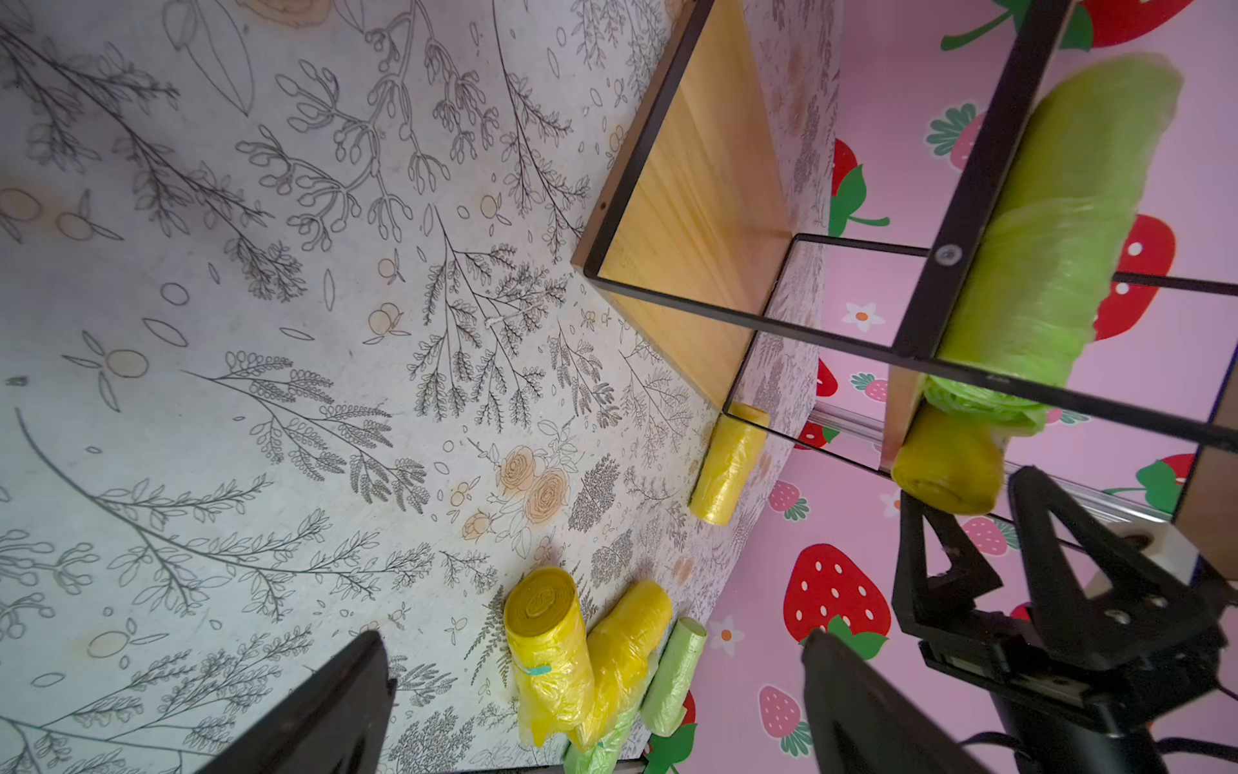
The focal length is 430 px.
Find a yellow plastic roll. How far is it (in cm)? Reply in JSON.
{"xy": [543, 622], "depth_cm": 27.6}
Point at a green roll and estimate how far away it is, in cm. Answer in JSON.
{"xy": [664, 711], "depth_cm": 58.0}
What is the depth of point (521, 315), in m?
0.230
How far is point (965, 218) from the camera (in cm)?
15.3
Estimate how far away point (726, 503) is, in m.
0.483
